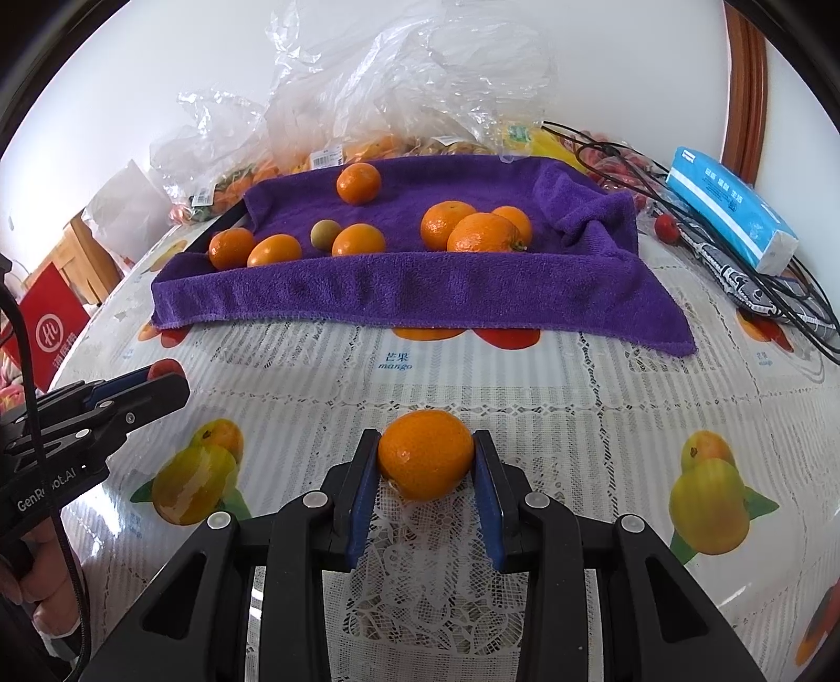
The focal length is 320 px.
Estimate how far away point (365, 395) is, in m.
0.148
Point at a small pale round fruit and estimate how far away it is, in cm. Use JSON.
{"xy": [325, 231], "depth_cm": 22.0}
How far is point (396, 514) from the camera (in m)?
0.110
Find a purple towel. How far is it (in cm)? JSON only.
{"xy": [581, 275], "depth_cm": 14.4}
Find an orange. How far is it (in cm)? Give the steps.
Pixel: (427, 450)
Endpoints: (393, 483), (459, 421)
Apparent size = sqrt((459 - 393)**2 + (483 - 421)**2) = 91 px
Real size ~ 3.0 cm
Depth = focal length * real size / apparent size = 320 * 3.0 / 91 = 10.5 cm
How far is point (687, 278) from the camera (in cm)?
18.5
